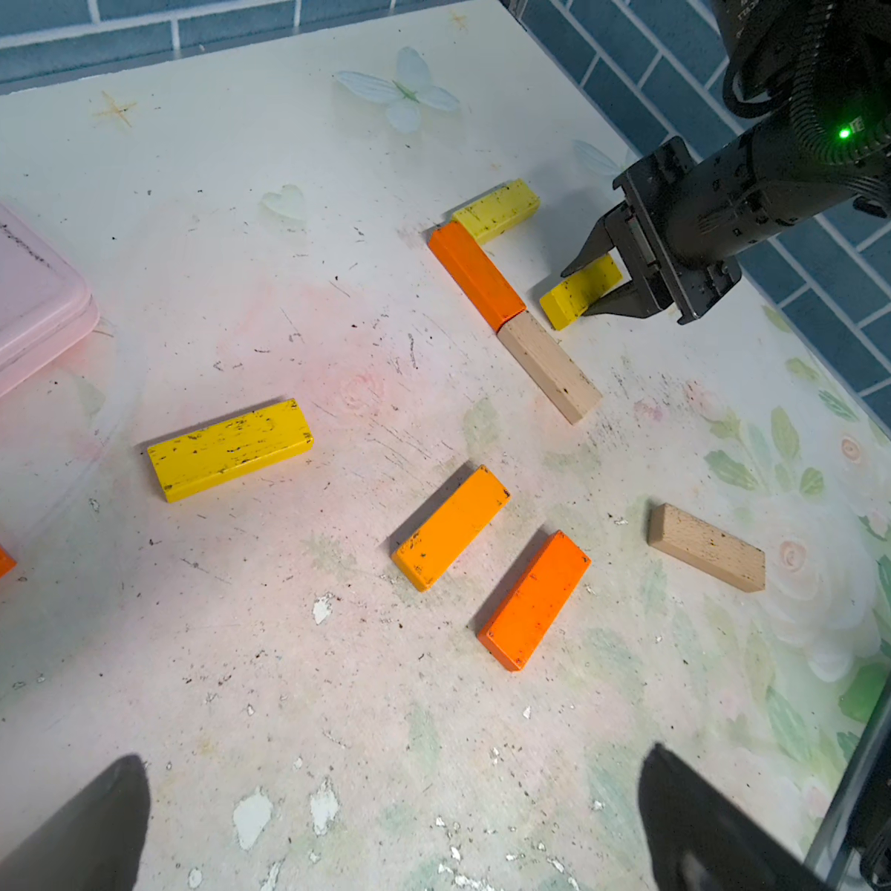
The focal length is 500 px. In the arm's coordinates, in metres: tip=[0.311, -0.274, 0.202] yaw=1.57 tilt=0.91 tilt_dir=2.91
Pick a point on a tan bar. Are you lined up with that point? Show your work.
Tan bar: at (549, 365)
Where the gripper would land if it went straight down: (291, 724)
Gap right in the picture ≈ 0.168 m
Gap up in the picture ≈ 0.223 m
Picture right, in the arm's axes = (cos(yaw), sin(yaw)) = (cos(1.57), sin(1.57)) = (0.001, 1.000)
Picture up, in the arm's axes = (-sin(yaw), cos(yaw)) = (-1.000, 0.001)
Move = gap right · picture right + gap up · picture up = 0.168 · (0.001, 1.000) + 0.223 · (-1.000, 0.001) = (-0.223, 0.168) m
Goal = tip + move = (0.311, -0.274) + (-0.223, 0.168) = (0.088, -0.106) m
Length of the move = √((-0.223)² + 0.168²) = 0.279 m
Lined up (within 0.02 m)? 0.279 ≥ 0.02, so no
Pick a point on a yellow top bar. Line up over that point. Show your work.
Yellow top bar: at (495, 211)
Where the gripper would land if it went straight down: (291, 724)
Gap right in the picture ≈ 0.135 m
Gap up in the picture ≈ 0.357 m
Picture right, in the arm's axes = (cos(yaw), sin(yaw)) = (cos(1.57), sin(1.57)) = (0.001, 1.000)
Picture up, in the arm's axes = (-sin(yaw), cos(yaw)) = (-1.000, 0.001)
Move = gap right · picture right + gap up · picture up = 0.135 · (0.001, 1.000) + 0.357 · (-1.000, 0.001) = (-0.357, 0.135) m
Goal = tip + move = (0.311, -0.274) + (-0.357, 0.135) = (-0.046, -0.139) m
Length of the move = √((-0.357)² + 0.135²) = 0.382 m
Already lined up (within 0.02 m)? 0.382 ≥ 0.02, so no
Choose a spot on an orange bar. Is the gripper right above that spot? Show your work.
Orange bar: at (476, 274)
Where the gripper would land if it went straight down: (291, 724)
Gap right in the picture ≈ 0.113 m
Gap up in the picture ≈ 0.289 m
Picture right, in the arm's axes = (cos(yaw), sin(yaw)) = (cos(1.57), sin(1.57)) = (0.001, 1.000)
Picture up, in the arm's axes = (-sin(yaw), cos(yaw)) = (-1.000, 0.001)
Move = gap right · picture right + gap up · picture up = 0.113 · (0.001, 1.000) + 0.289 · (-1.000, 0.001) = (-0.289, 0.113) m
Goal = tip + move = (0.311, -0.274) + (-0.289, 0.113) = (0.022, -0.161) m
Length of the move = √((-0.289)² + 0.113²) = 0.310 m
Lined up (within 0.02 m)? 0.310 ≥ 0.02, so no
